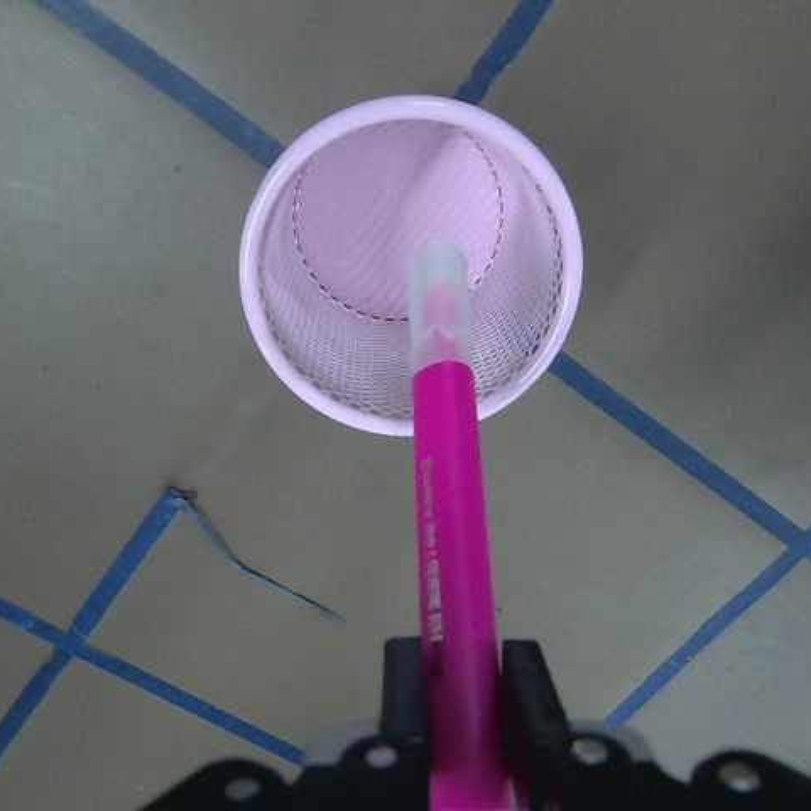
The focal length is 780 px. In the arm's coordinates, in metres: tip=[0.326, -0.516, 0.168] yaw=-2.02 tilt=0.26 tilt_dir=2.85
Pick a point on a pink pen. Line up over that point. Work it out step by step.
Pink pen: pixel (470, 778)
Where the gripper would land: (463, 693)
Gap right in the image ~ -0.002 m
Gap up in the image ~ 0.001 m
Image right, in the arm's axes = (cos(yaw), sin(yaw)) = (cos(-2.02), sin(-2.02)) = (-0.434, -0.901)
Image up, in the arm's axes = (-sin(yaw), cos(yaw)) = (0.901, -0.434)
Move = gap right * image right + gap up * image up = -0.002 * (-0.434, -0.901) + 0.001 * (0.901, -0.434) = (0.002, 0.001) m
New position = tip + move = (0.326, -0.516) + (0.002, 0.001) = (0.328, -0.515) m
Distance to move = sqrt(0.002**2 + 0.001**2) = 0.002 m
Lined up before moving (within 0.02 m)? 0.002 < 0.02, so yes
